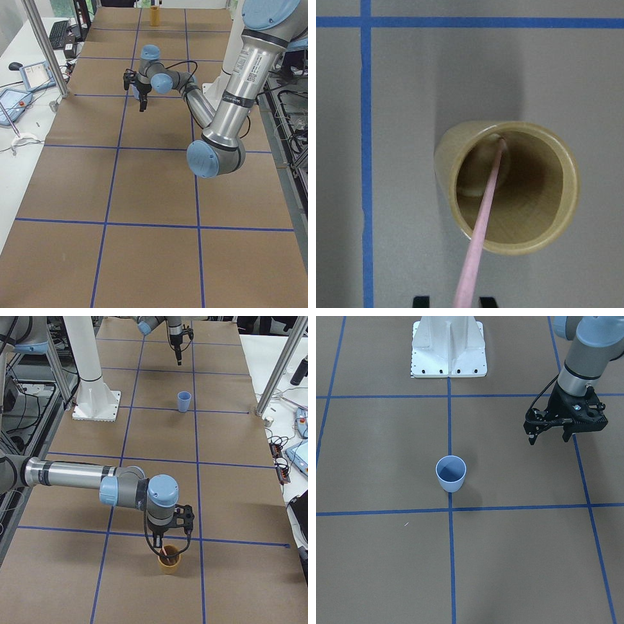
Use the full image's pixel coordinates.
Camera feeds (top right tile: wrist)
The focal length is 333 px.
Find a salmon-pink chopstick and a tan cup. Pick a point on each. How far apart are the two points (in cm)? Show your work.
Salmon-pink chopstick: at (481, 234), depth ≈ 19.7 cm
Tan cup: at (447, 171), depth ≈ 21.1 cm
Offset in the image plane ≈ 4.1 cm
Depth offset = 21.1 - 19.7 = 1.4 cm
Total distance = √(offset in the image plane² + depth offset²) = √(4.1² + 1.4²) = 4.3 cm
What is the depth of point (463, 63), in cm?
32.3
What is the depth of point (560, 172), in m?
0.214
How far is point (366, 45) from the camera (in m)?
0.320
